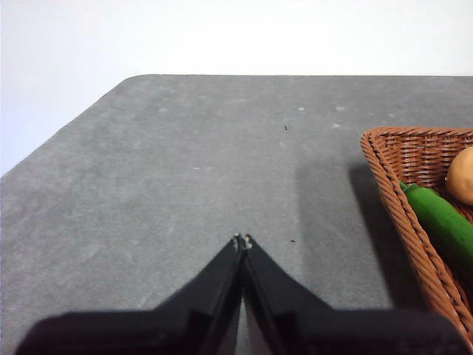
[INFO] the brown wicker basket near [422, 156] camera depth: 35.1 centimeters
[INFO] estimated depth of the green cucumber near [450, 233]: 25.4 centimeters
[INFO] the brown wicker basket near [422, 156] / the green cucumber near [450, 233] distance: 12.0 centimeters
